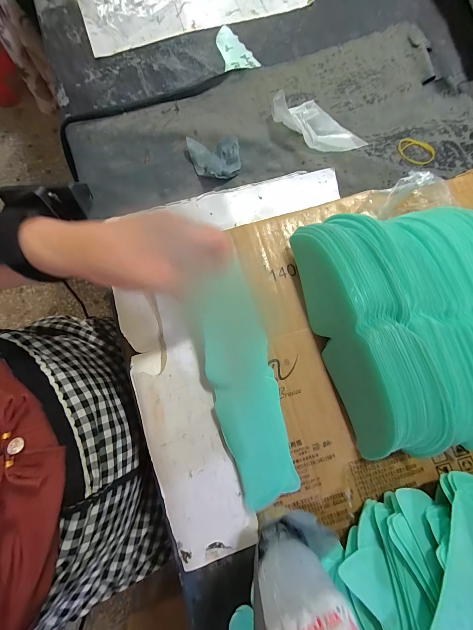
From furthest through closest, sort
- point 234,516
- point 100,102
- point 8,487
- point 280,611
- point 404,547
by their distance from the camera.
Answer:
1. point 100,102
2. point 234,516
3. point 404,547
4. point 8,487
5. point 280,611

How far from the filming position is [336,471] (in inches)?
10.68

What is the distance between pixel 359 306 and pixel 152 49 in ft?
1.47

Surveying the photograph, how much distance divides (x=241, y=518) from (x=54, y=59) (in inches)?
24.72

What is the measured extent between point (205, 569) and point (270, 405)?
0.17 m

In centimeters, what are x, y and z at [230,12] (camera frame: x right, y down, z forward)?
(-0.9, -43.9, 38.9)

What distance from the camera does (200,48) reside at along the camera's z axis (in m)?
0.38

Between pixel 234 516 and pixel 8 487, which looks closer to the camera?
pixel 8 487

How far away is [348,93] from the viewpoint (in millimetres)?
371

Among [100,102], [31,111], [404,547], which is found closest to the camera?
[404,547]

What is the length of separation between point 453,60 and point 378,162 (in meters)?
0.22

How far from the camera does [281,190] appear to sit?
341 millimetres

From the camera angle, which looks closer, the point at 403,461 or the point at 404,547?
the point at 404,547

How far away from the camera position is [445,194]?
31.7 centimetres

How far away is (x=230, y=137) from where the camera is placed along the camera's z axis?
0.34 meters

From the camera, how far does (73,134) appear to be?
1.133ft

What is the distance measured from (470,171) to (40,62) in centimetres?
120.5

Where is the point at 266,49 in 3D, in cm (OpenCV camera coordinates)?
(4.3, -38.0, 38.3)

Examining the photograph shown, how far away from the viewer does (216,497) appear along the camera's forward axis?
0.897 ft

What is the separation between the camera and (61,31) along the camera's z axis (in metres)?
0.38

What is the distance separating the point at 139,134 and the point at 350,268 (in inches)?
12.39

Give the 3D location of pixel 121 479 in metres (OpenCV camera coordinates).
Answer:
(-0.132, 0.190, 0.309)
